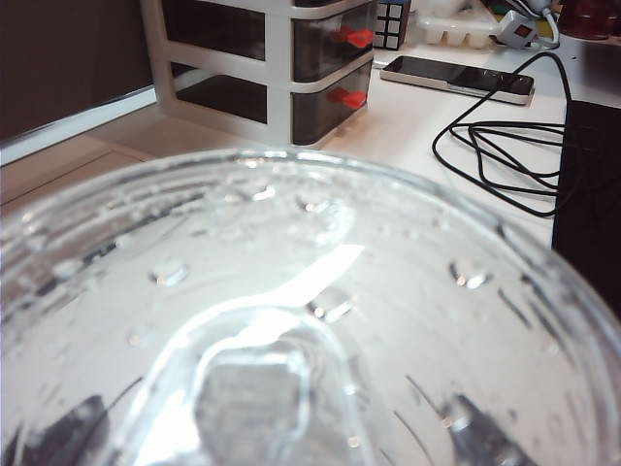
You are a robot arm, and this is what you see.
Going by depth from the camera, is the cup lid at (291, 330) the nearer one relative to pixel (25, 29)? yes
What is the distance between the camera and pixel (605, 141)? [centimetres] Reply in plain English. Along the camera's viewing axis, pixel (605, 141) is 38.8 centimetres out.
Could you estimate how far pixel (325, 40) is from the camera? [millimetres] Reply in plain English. Pixel (325, 40) is at a depth of 324 millimetres.
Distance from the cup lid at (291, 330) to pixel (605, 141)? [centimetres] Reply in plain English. The direct distance between pixel (605, 141) and the cup lid at (291, 330) works out to 34.5 centimetres.
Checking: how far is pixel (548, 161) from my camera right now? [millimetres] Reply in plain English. Pixel (548, 161) appears at a camera distance of 361 millimetres.
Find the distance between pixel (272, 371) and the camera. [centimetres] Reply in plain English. Seen from the camera, pixel (272, 371) lies at a depth of 19.0 centimetres.
